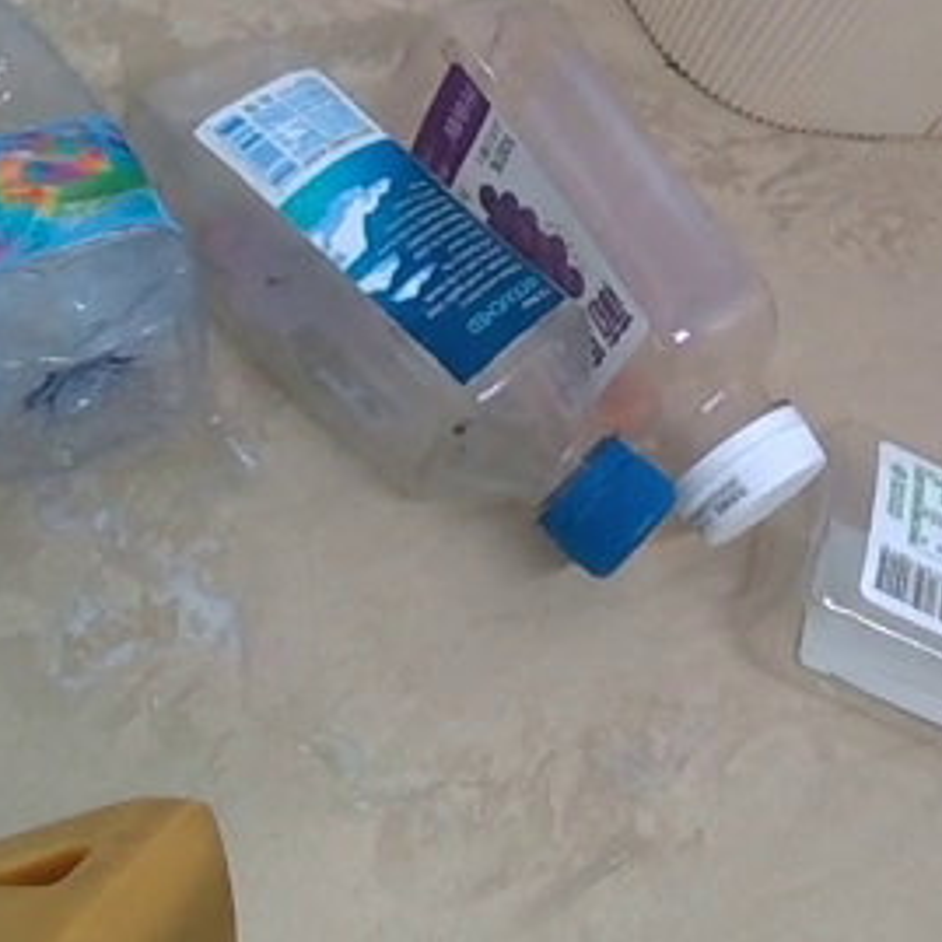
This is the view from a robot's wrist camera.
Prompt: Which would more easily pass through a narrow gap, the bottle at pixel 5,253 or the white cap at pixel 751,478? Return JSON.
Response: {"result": "the white cap"}

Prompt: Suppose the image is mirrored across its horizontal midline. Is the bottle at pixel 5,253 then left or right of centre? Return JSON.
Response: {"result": "left"}

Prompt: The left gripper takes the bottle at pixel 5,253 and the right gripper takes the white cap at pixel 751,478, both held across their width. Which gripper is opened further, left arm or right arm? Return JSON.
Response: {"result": "left arm"}

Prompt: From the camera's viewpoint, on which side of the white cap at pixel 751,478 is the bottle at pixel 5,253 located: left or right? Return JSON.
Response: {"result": "left"}

